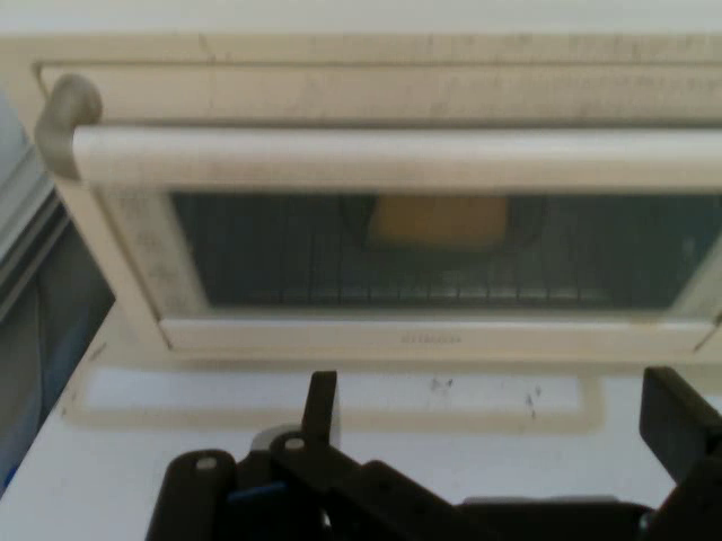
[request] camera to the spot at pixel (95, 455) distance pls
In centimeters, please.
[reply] approximately 51.1 centimeters
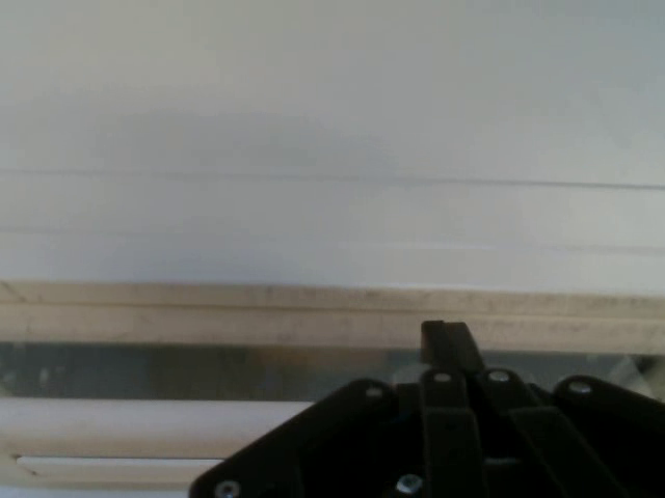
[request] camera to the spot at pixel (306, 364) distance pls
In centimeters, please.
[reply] approximately 29.1 centimeters
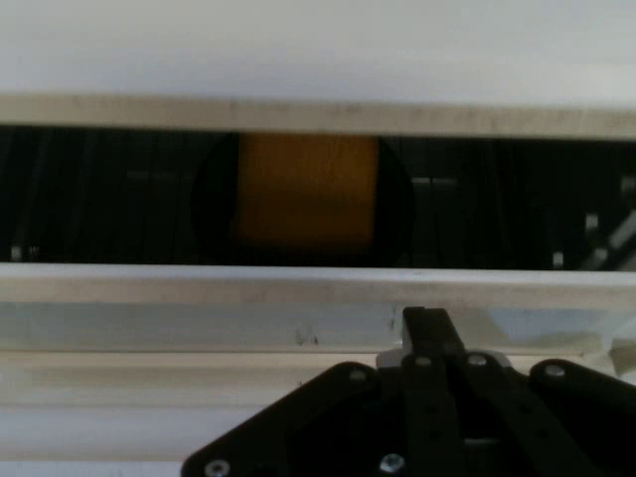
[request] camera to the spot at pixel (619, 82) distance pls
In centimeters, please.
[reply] approximately 21.1 centimeters
